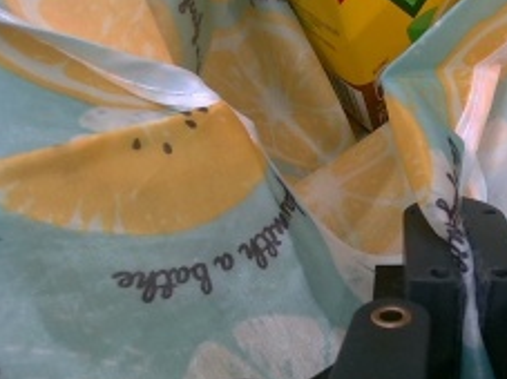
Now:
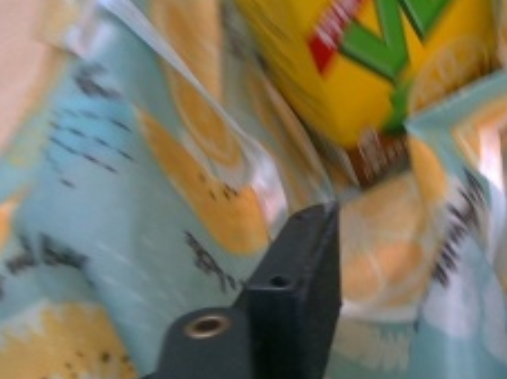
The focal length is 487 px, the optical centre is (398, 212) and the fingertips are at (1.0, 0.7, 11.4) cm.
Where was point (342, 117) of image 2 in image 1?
[359, 52]
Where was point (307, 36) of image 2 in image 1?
out of view
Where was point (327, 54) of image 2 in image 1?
out of view
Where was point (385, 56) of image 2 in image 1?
out of view
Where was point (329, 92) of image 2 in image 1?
[345, 19]
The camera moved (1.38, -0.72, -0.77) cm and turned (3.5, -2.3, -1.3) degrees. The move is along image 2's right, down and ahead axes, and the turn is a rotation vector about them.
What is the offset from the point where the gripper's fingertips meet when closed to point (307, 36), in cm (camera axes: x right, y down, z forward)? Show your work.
Match in image 1: out of view, so can't triangulate
Depth ≈ 12.2 cm
Right of the camera = (x - centre x) * depth / focal length = (307 - 398) * 12.2 / 487 = -2.3 cm
Down from the camera = (y - centre y) * depth / focal length = (36 - 212) * 12.2 / 487 = -4.4 cm
From the fingertips = (right, down, depth) - fingertips = (-2.3, -4.4, 12.2) - (1.0, 0.7, 11.4) = (-3.3, -5.1, 0.8) cm
Is that point where the fingertips would close? no
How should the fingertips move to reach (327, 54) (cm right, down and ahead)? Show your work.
Match in image 1: out of view, so can't triangulate
Depth ≈ 12.7 cm
Right of the camera = (x - centre x) * depth / focal length = (327 - 398) * 12.7 / 487 = -1.9 cm
Down from the camera = (y - centre y) * depth / focal length = (54 - 212) * 12.7 / 487 = -4.1 cm
From the fingertips = (right, down, depth) - fingertips = (-1.9, -4.1, 12.7) - (1.0, 0.7, 11.4) = (-2.9, -4.8, 1.3) cm
Is that point where the fingertips would close? no
